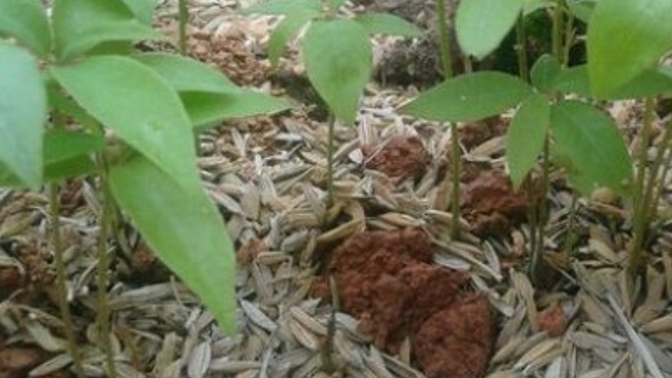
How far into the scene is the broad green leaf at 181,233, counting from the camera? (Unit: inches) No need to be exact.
Approximately 16 inches
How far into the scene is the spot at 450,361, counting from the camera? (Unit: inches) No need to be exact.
Approximately 19 inches
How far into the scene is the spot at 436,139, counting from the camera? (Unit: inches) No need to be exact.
Approximately 23 inches
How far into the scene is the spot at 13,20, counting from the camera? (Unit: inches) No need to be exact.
Approximately 16 inches
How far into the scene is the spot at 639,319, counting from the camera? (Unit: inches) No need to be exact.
Approximately 20 inches
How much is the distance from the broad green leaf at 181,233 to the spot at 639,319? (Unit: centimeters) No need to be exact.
Approximately 17 centimeters
